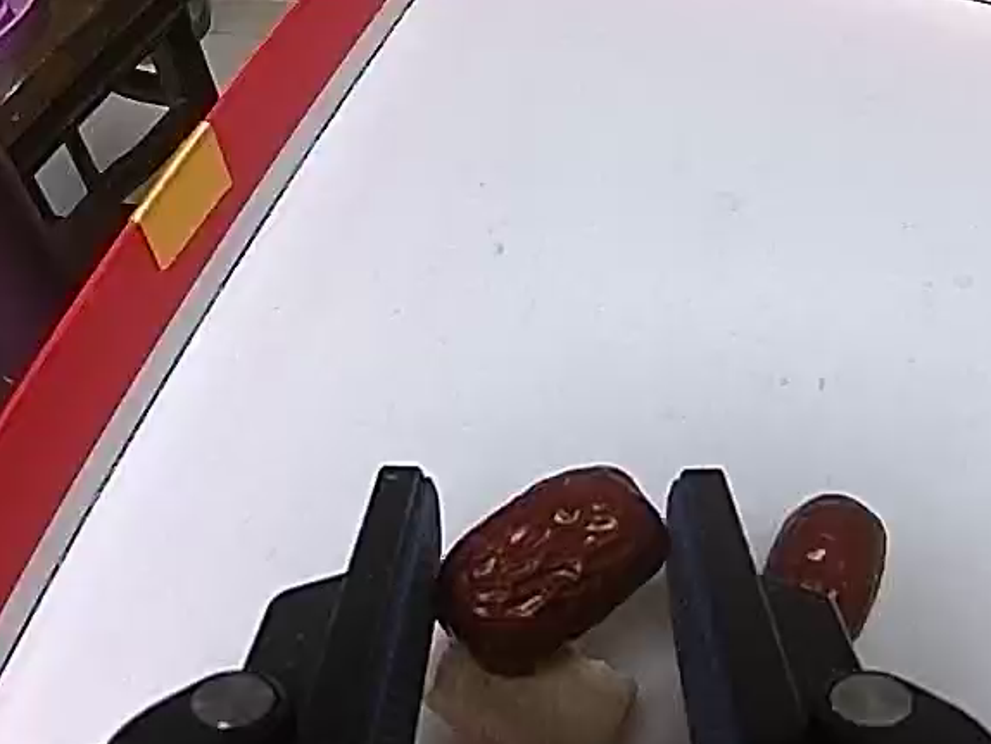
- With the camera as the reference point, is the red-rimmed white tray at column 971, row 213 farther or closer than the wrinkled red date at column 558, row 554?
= farther
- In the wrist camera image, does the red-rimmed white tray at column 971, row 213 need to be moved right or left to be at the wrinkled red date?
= left
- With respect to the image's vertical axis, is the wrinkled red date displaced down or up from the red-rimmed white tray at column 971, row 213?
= down
